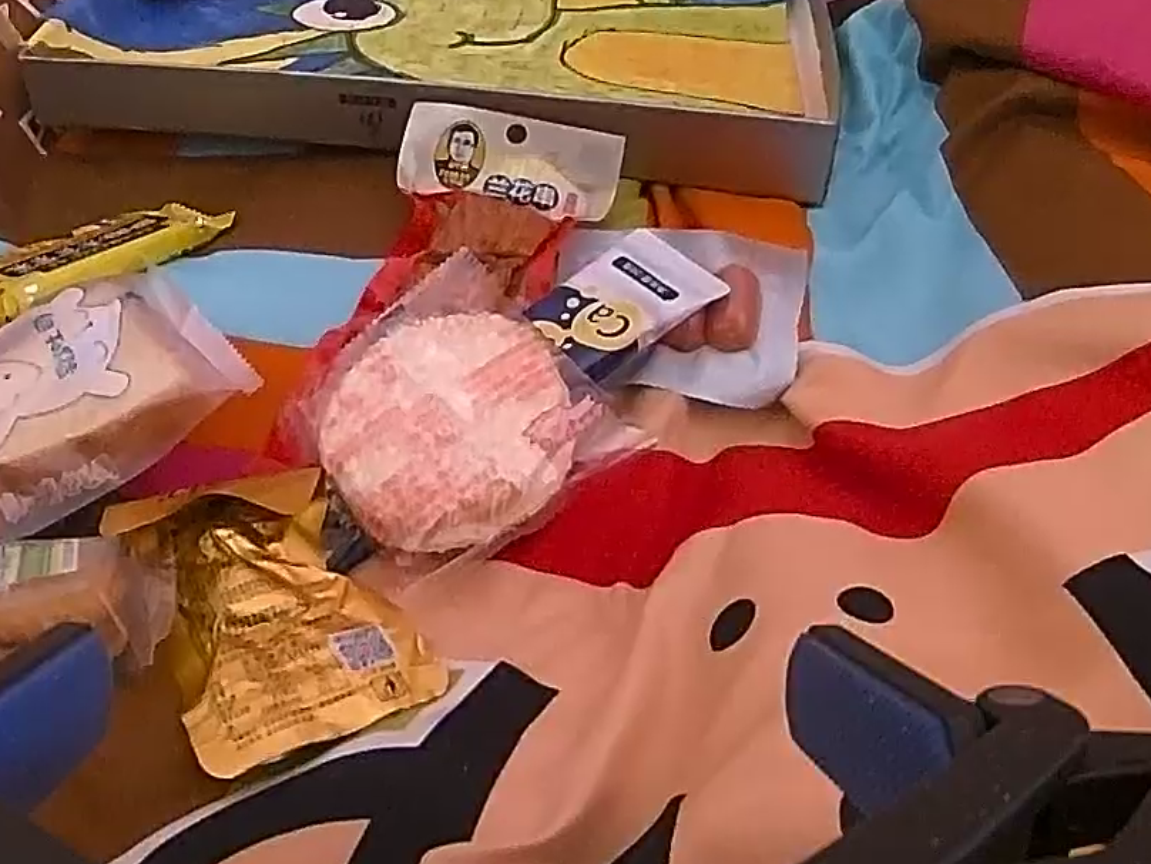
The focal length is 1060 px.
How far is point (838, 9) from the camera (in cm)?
51.0
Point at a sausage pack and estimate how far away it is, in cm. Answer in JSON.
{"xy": [734, 311], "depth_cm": 32.6}
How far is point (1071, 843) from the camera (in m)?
0.075
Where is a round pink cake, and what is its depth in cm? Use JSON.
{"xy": [446, 436], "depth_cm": 28.2}
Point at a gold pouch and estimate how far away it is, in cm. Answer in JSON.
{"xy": [288, 645], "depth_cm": 24.3}
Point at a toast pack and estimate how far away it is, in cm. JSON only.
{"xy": [26, 421], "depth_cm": 28.8}
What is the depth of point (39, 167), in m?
0.446
